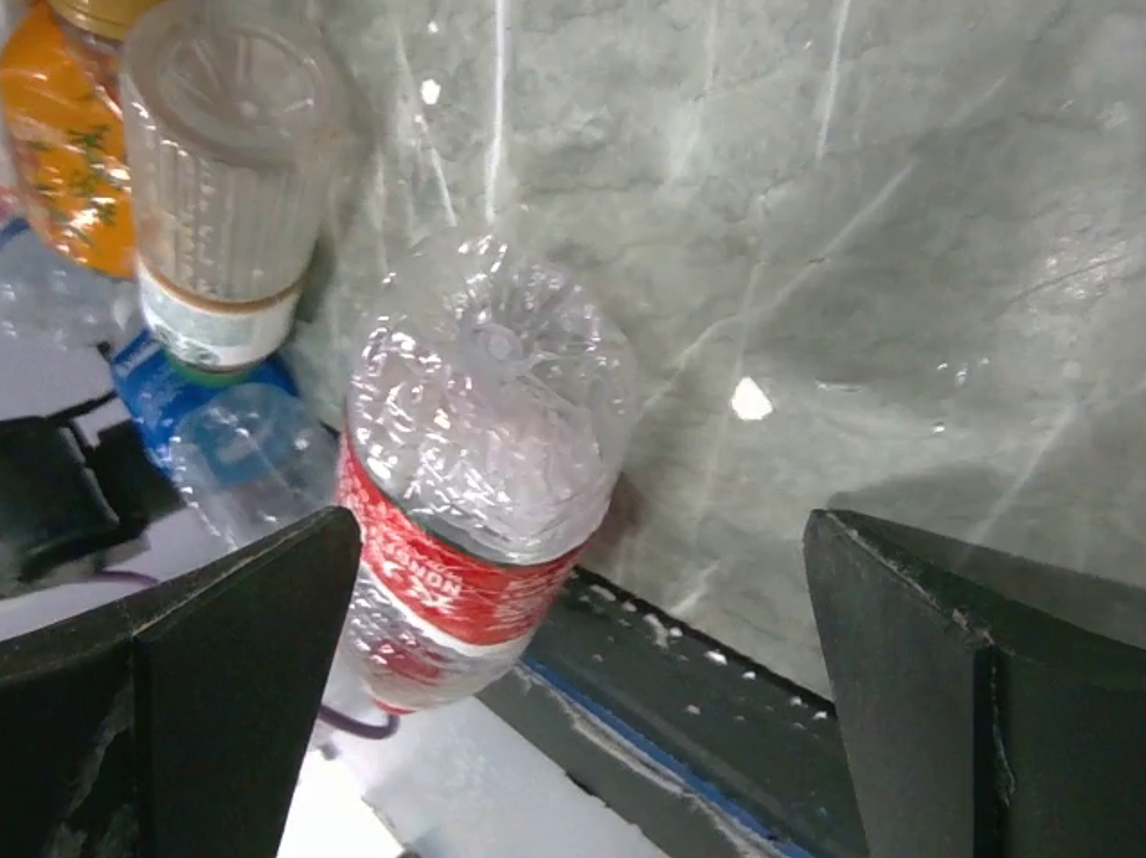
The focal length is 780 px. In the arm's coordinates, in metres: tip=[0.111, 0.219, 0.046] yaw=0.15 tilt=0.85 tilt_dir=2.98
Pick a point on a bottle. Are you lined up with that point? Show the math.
Bottle: pixel (490, 400)
Going straight down, the gripper lands at: (703, 447)
Gap right in the picture ≈ -0.026 m
Gap up in the picture ≈ 0.017 m
Picture right, in the arm's axes = (cos(yaw), sin(yaw)) = (cos(0.15), sin(0.15)) = (0.989, 0.149)
Picture up, in the arm's axes = (-sin(yaw), cos(yaw)) = (-0.149, 0.989)
Move = gap right * picture right + gap up * picture up = -0.026 * (0.989, 0.149) + 0.017 * (-0.149, 0.989) = (-0.028, 0.013) m
Target = tip + move = (0.111, 0.219) + (-0.028, 0.013) = (0.083, 0.232) m
Length of the move = sqrt((-0.028)^2 + 0.013^2) = 0.031 m
Lined up (within 0.02 m)? 0.031 >= 0.02, so no
